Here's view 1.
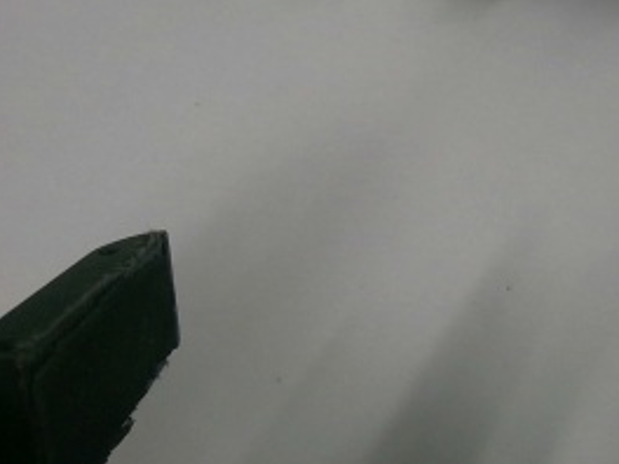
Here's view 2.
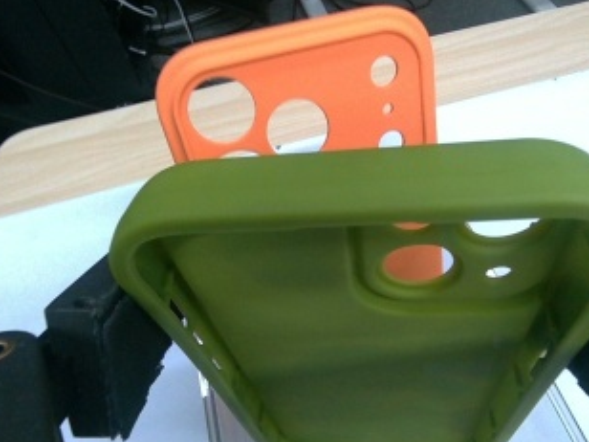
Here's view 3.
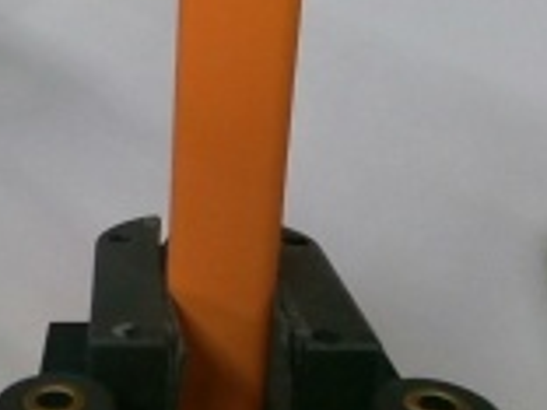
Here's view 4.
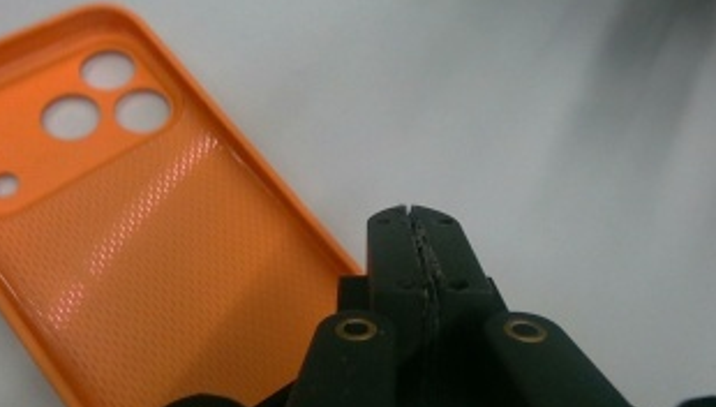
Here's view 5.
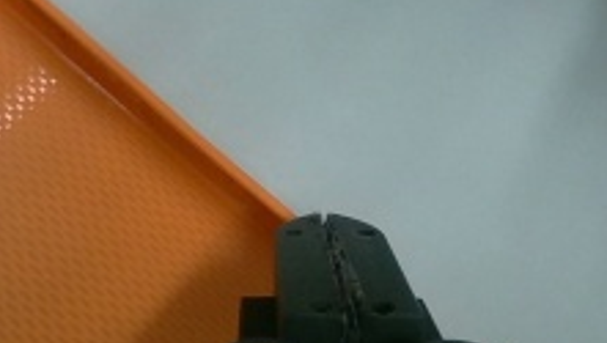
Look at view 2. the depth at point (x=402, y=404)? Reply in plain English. Depth: 10.7 cm.
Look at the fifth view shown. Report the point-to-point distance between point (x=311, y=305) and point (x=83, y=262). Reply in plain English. Around 3.7 cm.
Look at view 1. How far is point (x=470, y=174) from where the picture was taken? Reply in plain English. Close to 16.8 cm.
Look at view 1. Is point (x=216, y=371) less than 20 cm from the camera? yes
